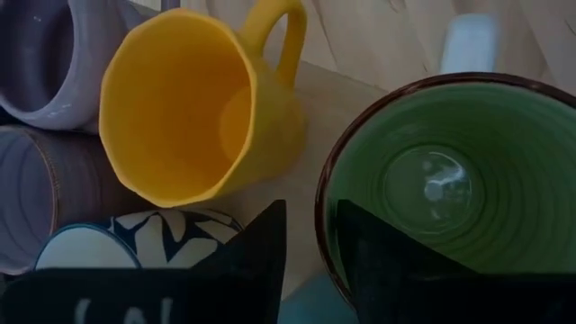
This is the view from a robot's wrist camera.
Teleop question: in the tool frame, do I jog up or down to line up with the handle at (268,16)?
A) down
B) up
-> B
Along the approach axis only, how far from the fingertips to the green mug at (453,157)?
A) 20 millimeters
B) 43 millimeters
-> B
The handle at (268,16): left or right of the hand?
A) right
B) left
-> B
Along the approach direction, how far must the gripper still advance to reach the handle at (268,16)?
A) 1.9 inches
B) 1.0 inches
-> A
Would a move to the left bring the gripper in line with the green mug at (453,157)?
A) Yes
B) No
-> B
